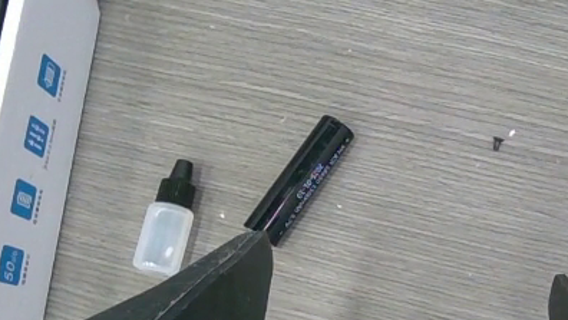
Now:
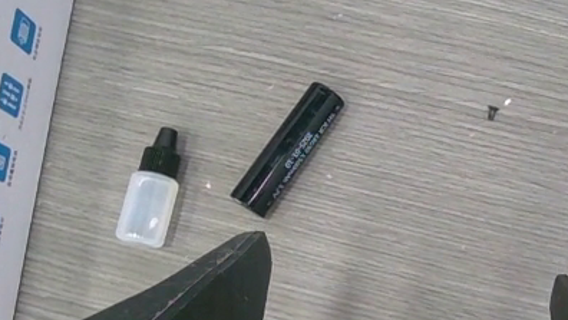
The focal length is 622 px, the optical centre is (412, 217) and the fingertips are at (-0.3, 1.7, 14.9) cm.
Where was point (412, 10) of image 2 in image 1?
[419, 45]
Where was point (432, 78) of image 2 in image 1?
[438, 110]
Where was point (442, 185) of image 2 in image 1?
[449, 214]
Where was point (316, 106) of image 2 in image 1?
[327, 138]
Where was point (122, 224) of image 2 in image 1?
[139, 253]
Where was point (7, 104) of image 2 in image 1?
[34, 145]
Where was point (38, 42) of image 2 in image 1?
[62, 85]
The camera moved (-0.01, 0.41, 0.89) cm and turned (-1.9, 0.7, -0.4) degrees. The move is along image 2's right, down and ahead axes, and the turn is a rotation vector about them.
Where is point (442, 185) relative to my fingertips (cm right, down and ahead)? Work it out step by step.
In image 1: (449, 214)
Lens distortion: small
With the camera's turn undone = (449, 214) rotated by (1.9, -0.7, 0.4) degrees = (441, 194)
Parallax in y = 194 - 185 = 9 px, too small to triangulate
Depth by eye ≈ 28.8 cm
Right of the camera = (x - centre x) × depth / focal length = (442 - 412) × 28.8 / 622 = 1.4 cm
Down from the camera = (y - centre y) × depth / focal length = (185 - 217) × 28.8 / 622 = -1.5 cm
From the fingertips = (right, down, depth) - fingertips = (1.4, -1.5, 28.8) - (-0.3, 1.7, 14.9) = (1.7, -3.2, 13.9) cm
Between the fingers? no
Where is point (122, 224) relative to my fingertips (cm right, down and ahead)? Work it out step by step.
In image 1: (139, 253)
Lens distortion: small
With the camera's turn undone = (139, 253) rotated by (1.9, -0.7, 0.4) degrees = (130, 231)
Parallax in x = 130 - 122 = 8 px, too small to triangulate
Depth by eye ≈ 27.1 cm
Right of the camera = (x - centre x) × depth / focal length = (122 - 412) × 27.1 / 622 = -12.6 cm
Down from the camera = (y - centre y) × depth / focal length = (224 - 217) × 27.1 / 622 = 0.3 cm
From the fingertips = (right, down, depth) - fingertips = (-12.6, 0.3, 27.1) - (-0.3, 1.7, 14.9) = (-12.3, -1.4, 12.2) cm
Between the fingers? no
